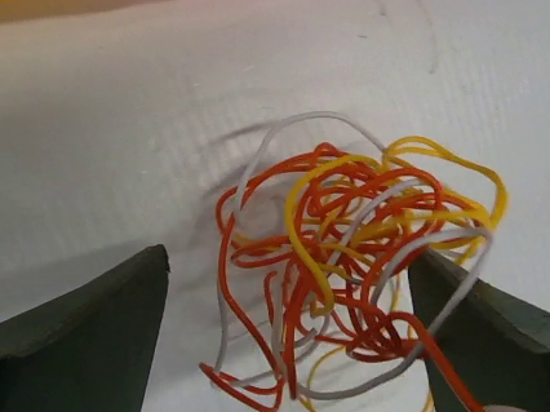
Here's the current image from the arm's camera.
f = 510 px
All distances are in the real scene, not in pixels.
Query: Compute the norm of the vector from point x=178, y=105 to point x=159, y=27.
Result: Approximately 2.5 centimeters.
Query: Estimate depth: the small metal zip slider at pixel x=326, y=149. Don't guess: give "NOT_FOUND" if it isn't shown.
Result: NOT_FOUND
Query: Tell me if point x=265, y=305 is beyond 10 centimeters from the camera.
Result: Yes.
